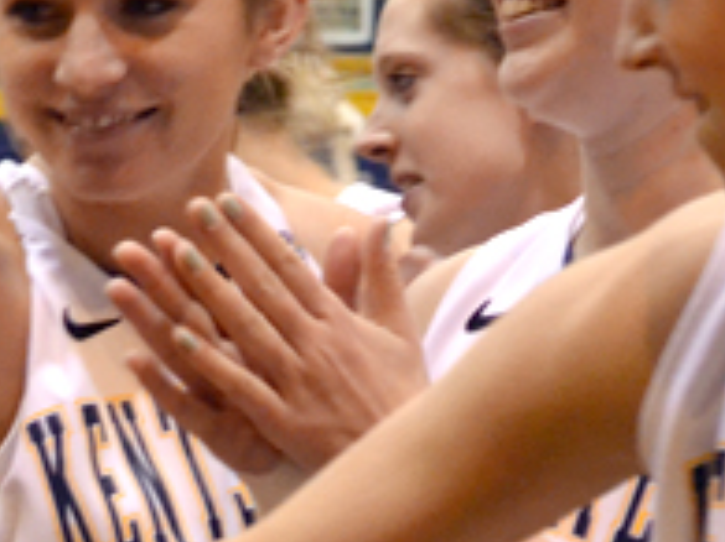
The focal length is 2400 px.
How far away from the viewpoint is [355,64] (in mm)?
13721

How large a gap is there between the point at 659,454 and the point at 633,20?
293 mm

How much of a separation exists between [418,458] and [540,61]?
0.72 m

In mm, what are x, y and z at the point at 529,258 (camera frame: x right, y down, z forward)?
(157, -13, 2320)

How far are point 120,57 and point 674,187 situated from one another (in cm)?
54

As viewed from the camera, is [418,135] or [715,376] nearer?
[715,376]

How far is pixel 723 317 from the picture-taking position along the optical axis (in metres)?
1.64

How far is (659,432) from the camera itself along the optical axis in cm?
164

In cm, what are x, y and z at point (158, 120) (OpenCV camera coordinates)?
(-20, -15, 237)

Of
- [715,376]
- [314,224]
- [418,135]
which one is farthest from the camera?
[418,135]

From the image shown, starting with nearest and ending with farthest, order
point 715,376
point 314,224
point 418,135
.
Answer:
point 715,376 < point 314,224 < point 418,135

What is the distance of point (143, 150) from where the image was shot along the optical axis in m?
2.37

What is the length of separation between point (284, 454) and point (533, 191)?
218 cm

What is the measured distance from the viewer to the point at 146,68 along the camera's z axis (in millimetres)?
2352

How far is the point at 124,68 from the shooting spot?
234 centimetres

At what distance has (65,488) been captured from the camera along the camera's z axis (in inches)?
89.9

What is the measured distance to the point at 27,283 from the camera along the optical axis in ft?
7.89

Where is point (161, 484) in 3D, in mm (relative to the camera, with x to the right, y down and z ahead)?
(-195, 208, 2332)

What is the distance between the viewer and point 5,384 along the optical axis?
2331mm

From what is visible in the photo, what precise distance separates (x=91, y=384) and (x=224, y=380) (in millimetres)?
519

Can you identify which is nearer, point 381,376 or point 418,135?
point 381,376

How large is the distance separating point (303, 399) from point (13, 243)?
64 cm
